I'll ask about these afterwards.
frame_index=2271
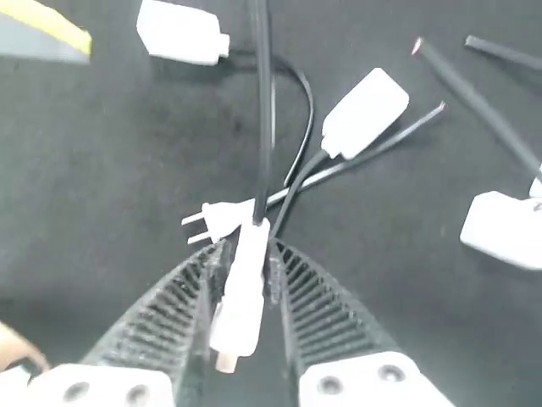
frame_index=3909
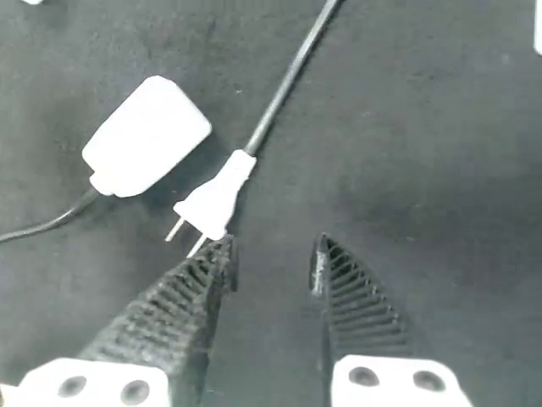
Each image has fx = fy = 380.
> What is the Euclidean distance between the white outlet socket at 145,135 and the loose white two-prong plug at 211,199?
approx. 38 mm
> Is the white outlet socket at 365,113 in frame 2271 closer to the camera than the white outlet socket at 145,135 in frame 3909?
no
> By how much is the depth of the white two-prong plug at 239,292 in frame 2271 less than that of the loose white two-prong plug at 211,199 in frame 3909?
47 mm
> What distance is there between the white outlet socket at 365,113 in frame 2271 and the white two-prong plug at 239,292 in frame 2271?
approx. 161 mm
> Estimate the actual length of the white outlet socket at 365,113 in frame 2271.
approx. 61 mm
